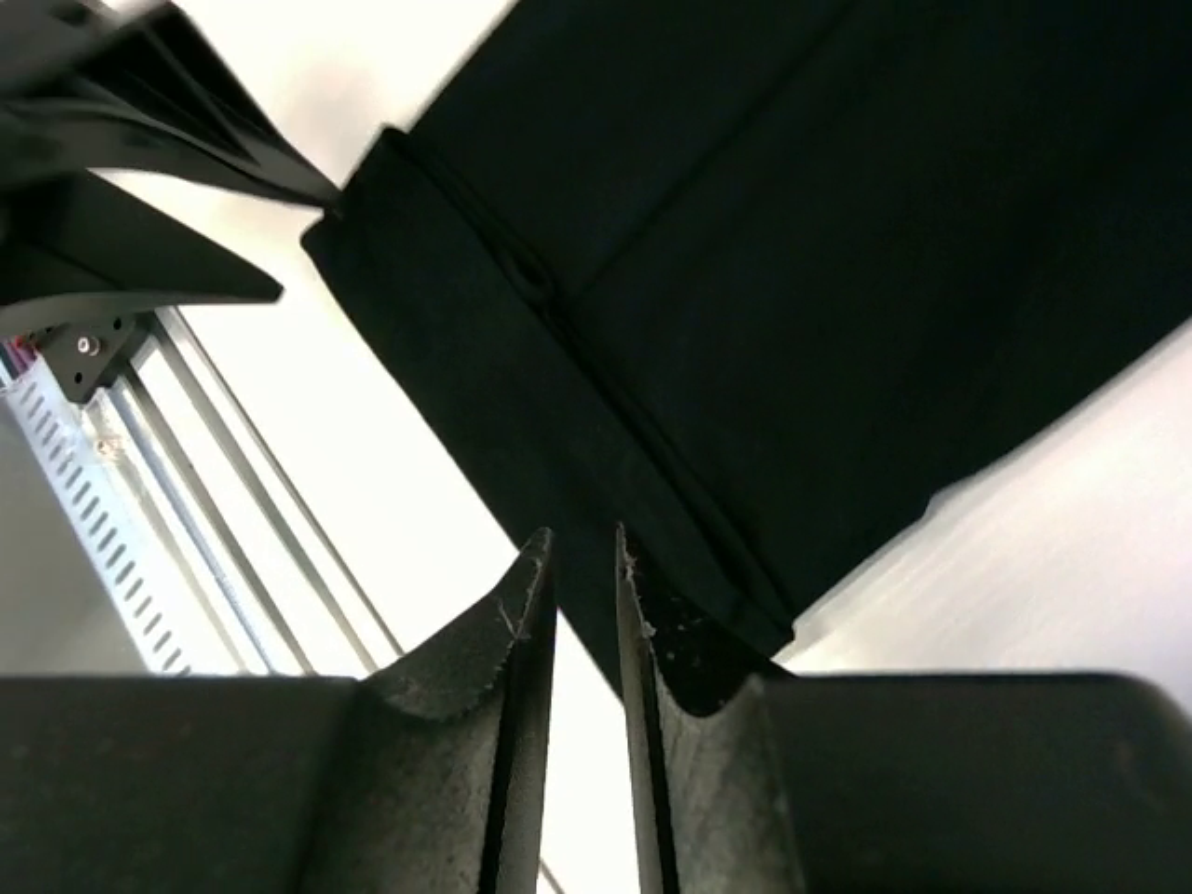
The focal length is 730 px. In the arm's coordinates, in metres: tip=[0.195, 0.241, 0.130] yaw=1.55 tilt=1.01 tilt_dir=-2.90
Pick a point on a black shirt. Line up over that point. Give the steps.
Black shirt: at (745, 280)
Where the gripper would land: (713, 534)
Gap right in the image ≈ 0.015 m
Gap up in the image ≈ 0.089 m
Image right, in the arm's axes = (cos(yaw), sin(yaw)) = (cos(1.55), sin(1.55)) = (0.021, 1.000)
Image up, in the arm's axes = (-sin(yaw), cos(yaw)) = (-1.000, 0.021)
Move = gap right × image right + gap up × image up = 0.015 × (0.021, 1.000) + 0.089 × (-1.000, 0.021) = (-0.089, 0.017) m
Target = tip + move = (0.195, 0.241) + (-0.089, 0.017) = (0.106, 0.258) m
Length of the move = √((-0.089)² + 0.017²) = 0.091 m
Lined up already (within 0.02 m)? 0.091 ≥ 0.02, so no
